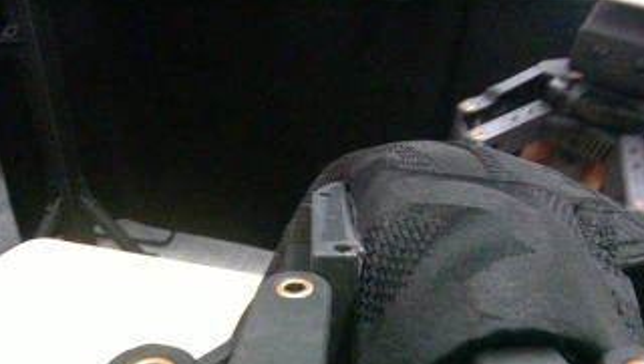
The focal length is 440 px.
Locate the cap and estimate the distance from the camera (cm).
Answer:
(490, 266), 7.2 cm

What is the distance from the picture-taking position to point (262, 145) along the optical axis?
135.2 centimetres

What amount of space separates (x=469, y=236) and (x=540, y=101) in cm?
18.6

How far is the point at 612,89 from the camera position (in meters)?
0.223

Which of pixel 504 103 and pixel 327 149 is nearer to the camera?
pixel 504 103

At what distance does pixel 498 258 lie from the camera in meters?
0.073

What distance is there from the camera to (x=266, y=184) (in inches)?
55.28

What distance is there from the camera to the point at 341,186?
0.390ft

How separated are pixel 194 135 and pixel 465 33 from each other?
0.848 m

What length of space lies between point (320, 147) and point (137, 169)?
66.5cm

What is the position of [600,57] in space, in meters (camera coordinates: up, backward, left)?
(0.061, -0.218, -0.136)

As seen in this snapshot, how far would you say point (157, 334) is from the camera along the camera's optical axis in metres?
0.437

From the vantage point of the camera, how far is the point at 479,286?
7.0 cm

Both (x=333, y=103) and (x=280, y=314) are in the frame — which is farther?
(x=333, y=103)

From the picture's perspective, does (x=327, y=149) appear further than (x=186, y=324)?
Yes

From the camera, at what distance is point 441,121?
3.887 ft

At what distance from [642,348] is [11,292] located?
0.595 meters

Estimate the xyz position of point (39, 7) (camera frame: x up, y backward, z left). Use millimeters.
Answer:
(471, -1181, 761)
